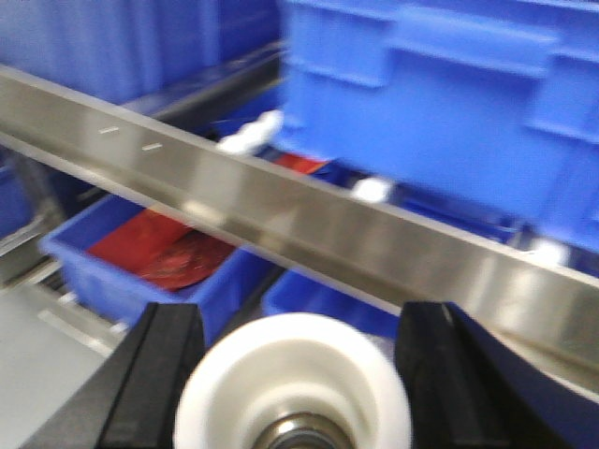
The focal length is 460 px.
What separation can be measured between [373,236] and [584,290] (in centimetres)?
14.5

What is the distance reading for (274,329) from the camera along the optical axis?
10.4 centimetres

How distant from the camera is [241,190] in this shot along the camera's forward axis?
0.423 metres

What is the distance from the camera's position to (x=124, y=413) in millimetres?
74

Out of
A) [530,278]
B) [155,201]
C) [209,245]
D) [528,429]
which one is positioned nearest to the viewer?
[528,429]

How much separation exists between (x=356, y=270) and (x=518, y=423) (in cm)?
31.7

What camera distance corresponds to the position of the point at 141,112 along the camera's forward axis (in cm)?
49.3

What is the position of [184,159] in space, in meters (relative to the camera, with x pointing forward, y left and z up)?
(0.446, 0.110, 0.048)

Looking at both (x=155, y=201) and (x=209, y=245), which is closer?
(x=155, y=201)

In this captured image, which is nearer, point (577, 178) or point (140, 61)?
point (577, 178)

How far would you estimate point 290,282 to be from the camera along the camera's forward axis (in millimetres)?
816

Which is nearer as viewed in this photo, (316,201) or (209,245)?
(316,201)

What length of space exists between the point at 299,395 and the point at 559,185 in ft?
1.054

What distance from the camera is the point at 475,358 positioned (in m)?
0.090

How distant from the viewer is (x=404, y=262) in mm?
360

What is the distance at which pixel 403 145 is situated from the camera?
400 millimetres

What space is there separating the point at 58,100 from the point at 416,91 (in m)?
0.373

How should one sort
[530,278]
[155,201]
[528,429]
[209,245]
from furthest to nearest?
[209,245] → [155,201] → [530,278] → [528,429]

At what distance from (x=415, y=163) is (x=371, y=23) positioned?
0.122 metres

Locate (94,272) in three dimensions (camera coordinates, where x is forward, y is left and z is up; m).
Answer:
(0.859, 0.376, -0.117)

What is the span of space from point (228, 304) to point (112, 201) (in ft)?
1.042

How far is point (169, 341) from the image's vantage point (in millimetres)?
94

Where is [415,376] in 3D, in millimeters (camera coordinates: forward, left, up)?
(97, -24, -35)
